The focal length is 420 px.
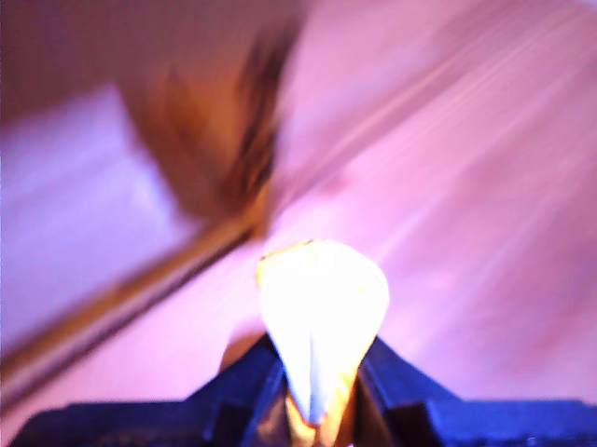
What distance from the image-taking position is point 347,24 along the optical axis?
0.294 m

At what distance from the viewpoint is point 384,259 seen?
0.643ft

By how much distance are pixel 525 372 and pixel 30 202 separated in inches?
8.91

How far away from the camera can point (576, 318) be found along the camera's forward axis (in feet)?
0.621

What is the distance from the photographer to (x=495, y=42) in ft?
0.991

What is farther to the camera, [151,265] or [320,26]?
[320,26]

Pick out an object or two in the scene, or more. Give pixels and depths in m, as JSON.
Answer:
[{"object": "footbag", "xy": [322, 318], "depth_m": 0.084}]

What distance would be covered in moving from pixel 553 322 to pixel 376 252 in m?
0.082

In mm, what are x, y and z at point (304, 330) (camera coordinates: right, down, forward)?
(1, 20, 83)

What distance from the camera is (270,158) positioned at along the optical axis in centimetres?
22.3

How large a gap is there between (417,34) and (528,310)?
20.4cm

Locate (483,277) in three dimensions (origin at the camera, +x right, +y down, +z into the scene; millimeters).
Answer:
(85, 23, 196)

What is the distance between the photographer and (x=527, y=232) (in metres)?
0.213

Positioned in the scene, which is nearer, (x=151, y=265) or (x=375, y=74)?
(x=151, y=265)

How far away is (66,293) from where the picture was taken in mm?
172

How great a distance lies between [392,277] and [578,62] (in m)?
0.235

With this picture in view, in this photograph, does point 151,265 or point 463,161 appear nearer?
point 151,265

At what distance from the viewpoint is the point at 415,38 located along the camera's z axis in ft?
0.964
